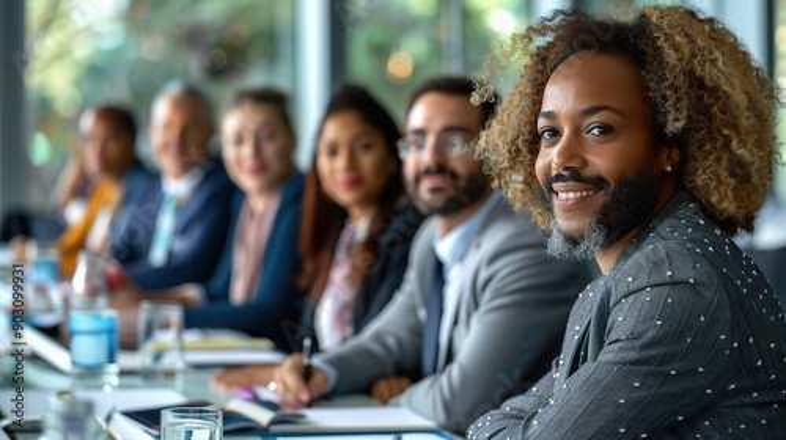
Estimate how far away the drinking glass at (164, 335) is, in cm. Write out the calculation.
Endpoints: (159, 302), (162, 370)
Actual size ≈ 14.9 cm
Apparent size = √((162 - 159)² + (370 - 302)²) = 68 px
Focal length ≈ 1330 px
Depth = focal length · actual size / apparent size = 1330 · 14.9 / 68 = 291.4 cm
